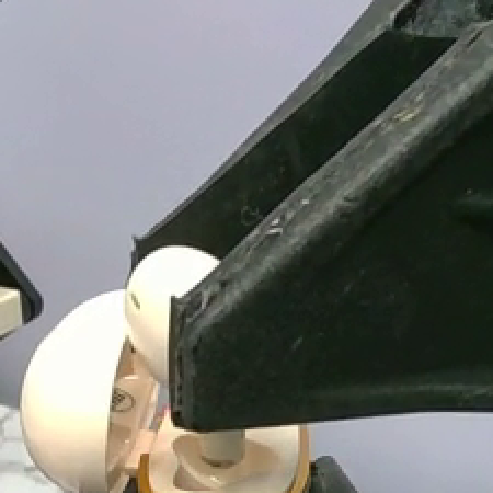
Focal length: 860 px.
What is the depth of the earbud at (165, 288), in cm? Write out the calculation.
Actual span ≈ 1.4 cm
Opposite edges: (138, 354), (183, 247)
Span in the image = √((183 - 138)² + (354 - 247)²) = 116 px
Distance = focal length × actual span / span in the image = 860 × 1.4 / 116 = 10.4 cm
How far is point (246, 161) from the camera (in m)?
0.108
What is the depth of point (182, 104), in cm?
74.1
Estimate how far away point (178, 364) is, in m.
0.091
